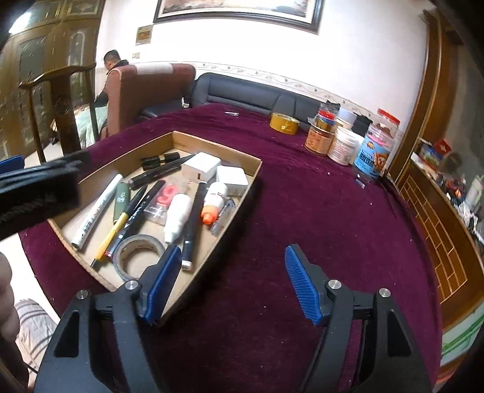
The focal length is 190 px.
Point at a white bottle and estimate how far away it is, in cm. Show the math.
Position in the image: (180, 206)
Opposite edges: (166, 214), (185, 222)
Size in pixels = √((185 - 166)² + (222 - 214)²) = 21 px
True size ≈ 2.4 cm
Distance from the camera = focal length · true size / size in pixels = 190 · 2.4 / 21 = 21.7 cm
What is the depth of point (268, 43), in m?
1.264
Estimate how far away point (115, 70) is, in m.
0.877
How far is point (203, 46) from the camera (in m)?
1.447
